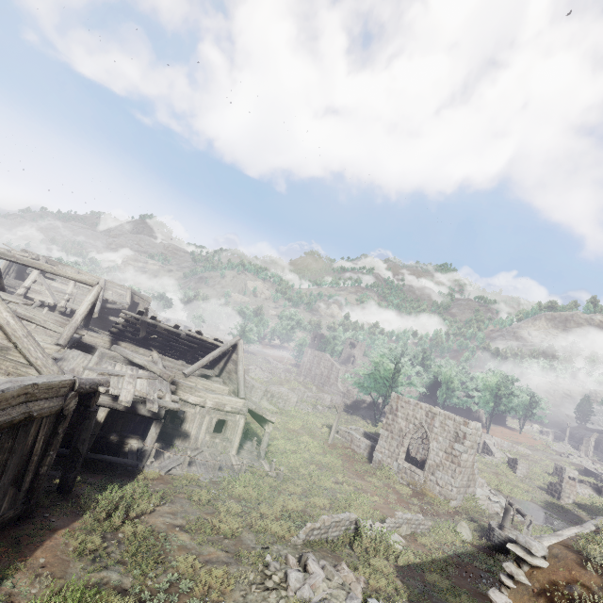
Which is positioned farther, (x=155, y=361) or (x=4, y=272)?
(x=4, y=272)

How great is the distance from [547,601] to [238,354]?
17.6 metres

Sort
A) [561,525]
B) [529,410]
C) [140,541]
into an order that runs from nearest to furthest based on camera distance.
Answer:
1. [140,541]
2. [561,525]
3. [529,410]

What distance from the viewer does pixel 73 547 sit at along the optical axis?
6637mm

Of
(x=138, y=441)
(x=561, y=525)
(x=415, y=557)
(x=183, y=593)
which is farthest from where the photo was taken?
(x=561, y=525)

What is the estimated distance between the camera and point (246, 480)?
1362 cm

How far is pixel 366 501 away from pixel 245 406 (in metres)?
7.93

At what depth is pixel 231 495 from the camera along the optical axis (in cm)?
1267

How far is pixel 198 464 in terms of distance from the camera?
48.4ft

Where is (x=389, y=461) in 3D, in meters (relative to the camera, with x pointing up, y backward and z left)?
(-11.79, -22.27, -6.51)

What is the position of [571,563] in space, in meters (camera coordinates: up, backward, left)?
(-4.39, -5.05, -4.52)

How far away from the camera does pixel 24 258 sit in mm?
16016

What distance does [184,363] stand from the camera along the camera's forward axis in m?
22.3

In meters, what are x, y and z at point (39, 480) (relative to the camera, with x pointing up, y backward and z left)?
(-4.38, -7.39, 6.44)

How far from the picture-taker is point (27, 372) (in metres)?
7.20

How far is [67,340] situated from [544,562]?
17295 mm

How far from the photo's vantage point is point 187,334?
21.2 meters

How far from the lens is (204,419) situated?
1650 centimetres

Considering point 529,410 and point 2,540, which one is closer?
point 2,540

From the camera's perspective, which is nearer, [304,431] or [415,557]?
[415,557]

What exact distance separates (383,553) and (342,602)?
4417 millimetres

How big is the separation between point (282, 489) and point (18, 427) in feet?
38.8

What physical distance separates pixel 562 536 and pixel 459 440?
14894 mm
